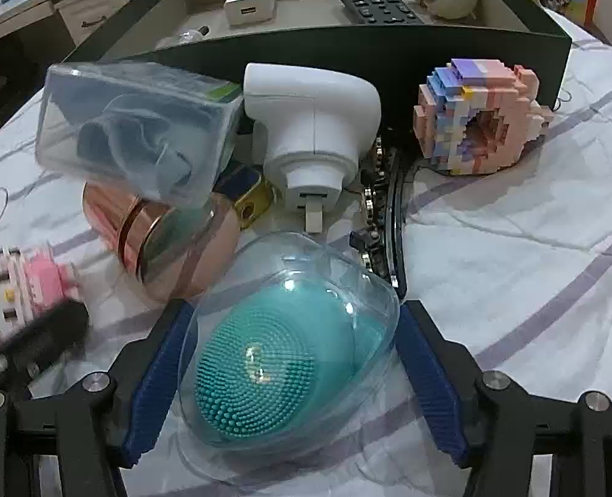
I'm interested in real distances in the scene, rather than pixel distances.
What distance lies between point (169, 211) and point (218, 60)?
0.085m

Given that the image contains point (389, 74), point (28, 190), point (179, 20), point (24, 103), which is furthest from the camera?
point (24, 103)

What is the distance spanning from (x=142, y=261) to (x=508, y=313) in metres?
0.124

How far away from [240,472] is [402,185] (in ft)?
0.404

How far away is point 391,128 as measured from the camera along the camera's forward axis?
16.8cm

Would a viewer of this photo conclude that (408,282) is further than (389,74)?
No

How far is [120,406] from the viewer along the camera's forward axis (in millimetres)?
70

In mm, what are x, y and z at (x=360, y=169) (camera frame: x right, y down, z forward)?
(24, -34, 160)

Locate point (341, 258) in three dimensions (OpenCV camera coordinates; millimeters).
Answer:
(11, 3, 119)

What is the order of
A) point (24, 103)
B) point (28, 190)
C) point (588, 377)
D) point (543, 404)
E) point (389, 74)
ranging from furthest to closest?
point (24, 103) > point (28, 190) > point (389, 74) > point (588, 377) > point (543, 404)

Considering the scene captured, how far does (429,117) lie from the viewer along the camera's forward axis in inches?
5.37

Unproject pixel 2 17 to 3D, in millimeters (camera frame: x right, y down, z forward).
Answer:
(-1168, -853, 894)

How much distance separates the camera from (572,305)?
11.3 cm

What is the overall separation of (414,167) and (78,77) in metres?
0.135

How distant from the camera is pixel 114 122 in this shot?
3.57 inches

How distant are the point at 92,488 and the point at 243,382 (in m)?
0.052

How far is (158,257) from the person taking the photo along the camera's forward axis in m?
0.118

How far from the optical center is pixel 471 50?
0.137 m

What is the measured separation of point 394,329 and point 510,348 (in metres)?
0.042

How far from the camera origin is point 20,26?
0.924 metres

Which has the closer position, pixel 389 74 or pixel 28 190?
pixel 389 74

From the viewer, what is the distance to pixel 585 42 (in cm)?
21.3
